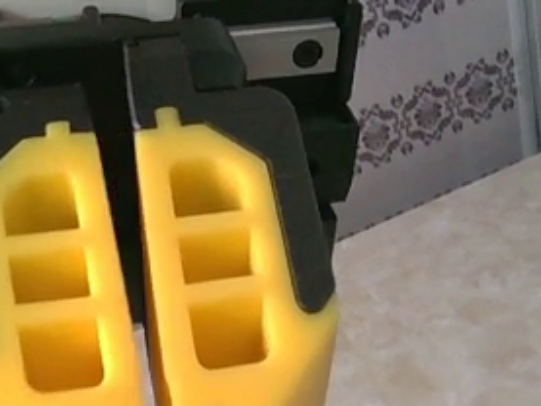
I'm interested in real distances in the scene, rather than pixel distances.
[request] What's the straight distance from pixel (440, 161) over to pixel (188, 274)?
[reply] 0.795 m
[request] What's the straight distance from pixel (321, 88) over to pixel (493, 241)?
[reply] 0.621 m
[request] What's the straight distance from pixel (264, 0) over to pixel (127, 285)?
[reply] 0.062 m
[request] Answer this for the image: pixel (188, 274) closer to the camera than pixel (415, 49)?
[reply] Yes
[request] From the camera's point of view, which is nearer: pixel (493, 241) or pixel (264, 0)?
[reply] Pixel (264, 0)
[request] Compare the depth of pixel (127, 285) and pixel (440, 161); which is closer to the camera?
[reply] Pixel (127, 285)
